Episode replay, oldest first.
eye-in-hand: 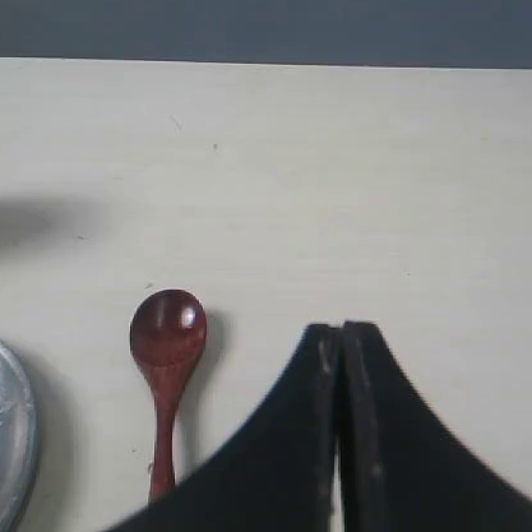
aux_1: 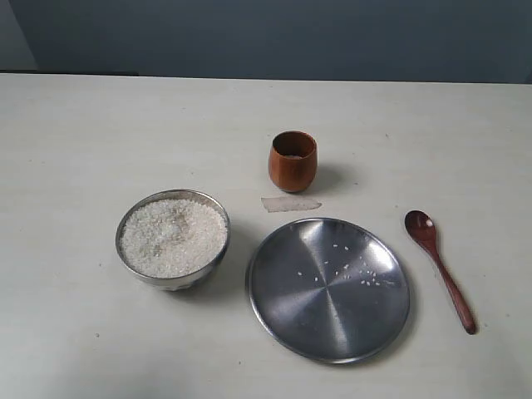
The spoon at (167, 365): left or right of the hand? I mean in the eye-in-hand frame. Left.
